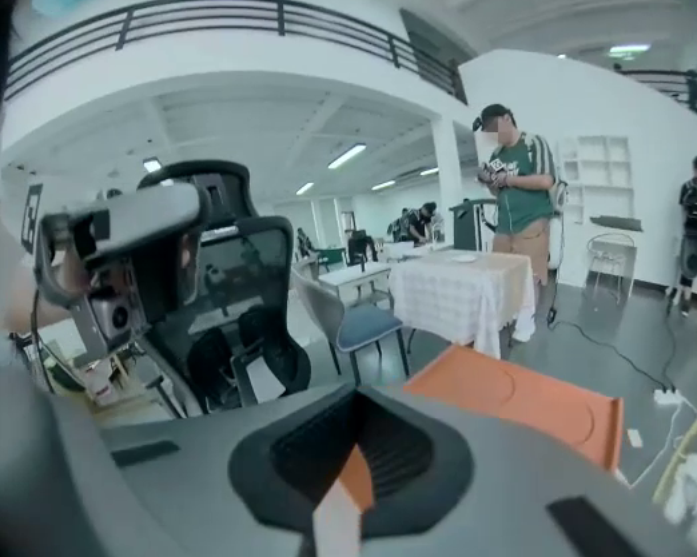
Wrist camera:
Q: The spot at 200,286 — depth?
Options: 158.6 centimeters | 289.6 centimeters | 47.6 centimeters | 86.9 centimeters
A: 47.6 centimeters
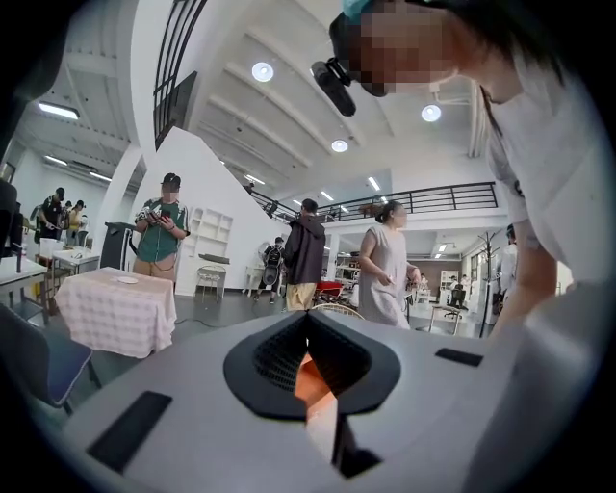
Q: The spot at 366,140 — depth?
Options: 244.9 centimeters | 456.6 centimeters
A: 456.6 centimeters
